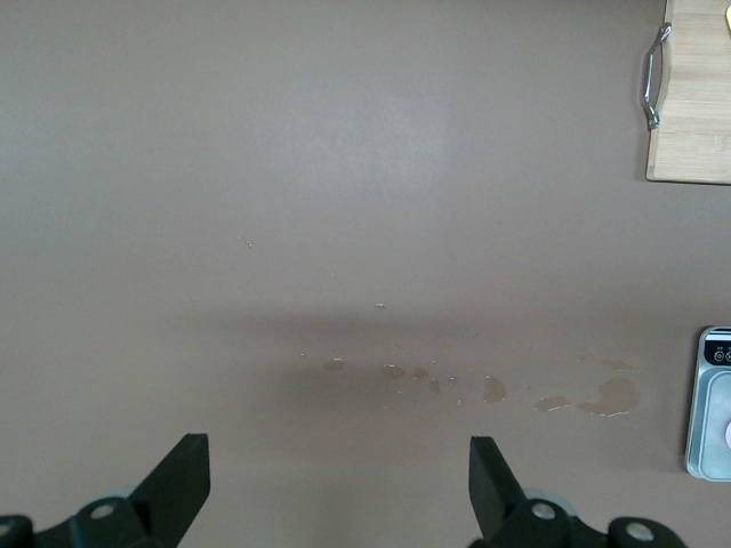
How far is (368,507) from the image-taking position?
1.961 feet

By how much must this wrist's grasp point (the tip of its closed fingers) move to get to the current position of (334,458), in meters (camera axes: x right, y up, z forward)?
(-0.036, -0.177, 0.423)

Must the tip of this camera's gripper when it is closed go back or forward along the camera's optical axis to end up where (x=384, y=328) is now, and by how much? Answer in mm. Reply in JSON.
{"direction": "forward", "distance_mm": 399}

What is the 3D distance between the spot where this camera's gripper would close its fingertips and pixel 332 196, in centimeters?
41.0

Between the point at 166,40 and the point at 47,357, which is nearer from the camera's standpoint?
the point at 166,40

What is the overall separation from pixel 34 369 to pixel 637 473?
2.655 feet

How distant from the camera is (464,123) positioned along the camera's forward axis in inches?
20.79

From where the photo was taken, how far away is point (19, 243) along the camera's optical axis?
1.787ft

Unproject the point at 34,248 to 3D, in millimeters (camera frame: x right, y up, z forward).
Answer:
(-416, 38, 545)

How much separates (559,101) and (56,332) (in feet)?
2.26

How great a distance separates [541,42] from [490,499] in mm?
546

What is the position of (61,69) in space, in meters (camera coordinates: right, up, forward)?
(-0.362, 0.247, 0.516)

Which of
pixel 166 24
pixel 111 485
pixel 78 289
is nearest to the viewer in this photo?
pixel 166 24

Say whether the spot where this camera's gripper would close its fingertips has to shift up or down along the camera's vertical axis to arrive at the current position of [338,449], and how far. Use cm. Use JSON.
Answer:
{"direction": "down", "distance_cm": 16.4}

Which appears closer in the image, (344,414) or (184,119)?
(184,119)

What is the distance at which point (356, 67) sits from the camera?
518mm

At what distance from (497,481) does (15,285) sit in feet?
2.12

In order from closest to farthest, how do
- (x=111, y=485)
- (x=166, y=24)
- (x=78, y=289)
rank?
(x=166, y=24), (x=78, y=289), (x=111, y=485)

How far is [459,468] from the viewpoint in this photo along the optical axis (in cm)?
59.0

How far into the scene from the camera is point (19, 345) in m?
0.56

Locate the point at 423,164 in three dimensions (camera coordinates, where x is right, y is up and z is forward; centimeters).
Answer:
(6.5, 13.8, 53.5)

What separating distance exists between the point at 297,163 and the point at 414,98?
15.9cm

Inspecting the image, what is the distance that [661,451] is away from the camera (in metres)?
0.59

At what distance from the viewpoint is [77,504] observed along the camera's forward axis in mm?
594

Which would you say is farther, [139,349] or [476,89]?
[139,349]

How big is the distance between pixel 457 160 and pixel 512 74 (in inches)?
4.63

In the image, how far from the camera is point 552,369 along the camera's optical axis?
1.877ft
